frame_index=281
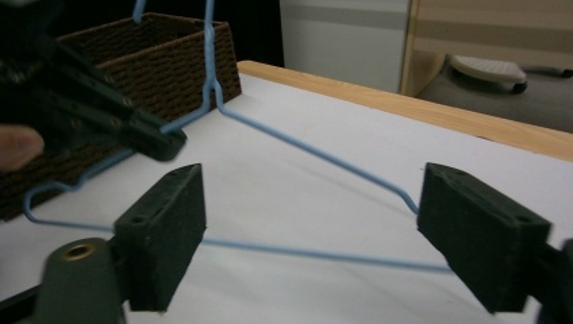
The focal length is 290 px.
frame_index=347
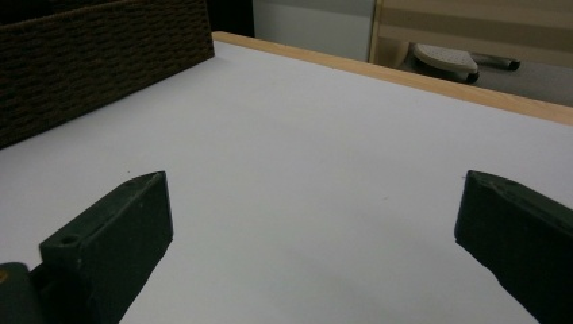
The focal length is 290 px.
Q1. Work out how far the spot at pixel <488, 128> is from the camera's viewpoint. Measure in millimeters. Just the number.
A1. 335

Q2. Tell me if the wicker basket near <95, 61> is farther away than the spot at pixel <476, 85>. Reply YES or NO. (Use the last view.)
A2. NO

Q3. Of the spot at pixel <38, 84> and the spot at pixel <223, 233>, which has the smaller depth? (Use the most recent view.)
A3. spot at pixel <223, 233>

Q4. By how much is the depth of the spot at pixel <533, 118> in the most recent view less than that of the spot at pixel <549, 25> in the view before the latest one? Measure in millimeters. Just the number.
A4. 636

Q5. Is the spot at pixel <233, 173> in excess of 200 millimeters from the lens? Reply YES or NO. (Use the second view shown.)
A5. YES

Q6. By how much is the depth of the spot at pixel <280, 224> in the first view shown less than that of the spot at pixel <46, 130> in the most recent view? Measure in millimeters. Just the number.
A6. 98

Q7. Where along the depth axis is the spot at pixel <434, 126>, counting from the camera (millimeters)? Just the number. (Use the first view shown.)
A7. 379

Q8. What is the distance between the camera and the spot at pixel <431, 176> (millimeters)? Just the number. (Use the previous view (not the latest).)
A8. 90

